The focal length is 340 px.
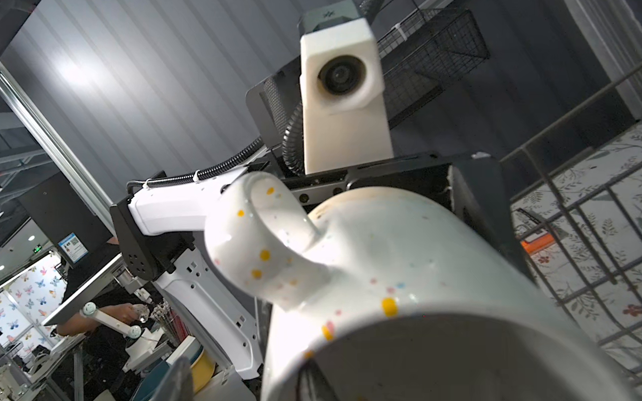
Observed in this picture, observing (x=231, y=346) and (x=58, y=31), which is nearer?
(x=231, y=346)

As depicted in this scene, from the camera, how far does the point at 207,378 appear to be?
0.863 meters

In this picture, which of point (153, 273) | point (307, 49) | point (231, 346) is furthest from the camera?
point (231, 346)

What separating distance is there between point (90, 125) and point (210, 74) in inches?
12.42

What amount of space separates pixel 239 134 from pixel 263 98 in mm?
490

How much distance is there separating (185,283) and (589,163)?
713 millimetres

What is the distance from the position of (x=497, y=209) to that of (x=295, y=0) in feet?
2.139

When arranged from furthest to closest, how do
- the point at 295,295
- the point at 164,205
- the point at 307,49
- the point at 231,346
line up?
the point at 231,346
the point at 164,205
the point at 307,49
the point at 295,295

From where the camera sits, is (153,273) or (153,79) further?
(153,79)

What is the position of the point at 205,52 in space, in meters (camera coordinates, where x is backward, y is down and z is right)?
(-0.678, -0.301, -0.250)

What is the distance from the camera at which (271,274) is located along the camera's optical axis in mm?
87

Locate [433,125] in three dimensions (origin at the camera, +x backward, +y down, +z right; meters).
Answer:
(-0.768, -0.149, 0.224)

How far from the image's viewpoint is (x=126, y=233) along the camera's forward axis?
0.417 meters

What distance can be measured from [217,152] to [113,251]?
1.457 feet

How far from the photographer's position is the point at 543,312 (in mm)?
82

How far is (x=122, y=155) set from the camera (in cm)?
72.0

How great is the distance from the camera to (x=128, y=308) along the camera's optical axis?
124.3 cm

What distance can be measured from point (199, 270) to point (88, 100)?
51.9 cm

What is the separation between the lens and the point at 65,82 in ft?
2.167

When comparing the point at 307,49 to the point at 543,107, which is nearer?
the point at 307,49

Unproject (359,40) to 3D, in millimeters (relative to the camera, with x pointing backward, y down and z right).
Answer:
(-151, -66, 15)

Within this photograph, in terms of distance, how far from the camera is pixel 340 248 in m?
0.106

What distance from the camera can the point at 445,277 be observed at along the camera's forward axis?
90 millimetres
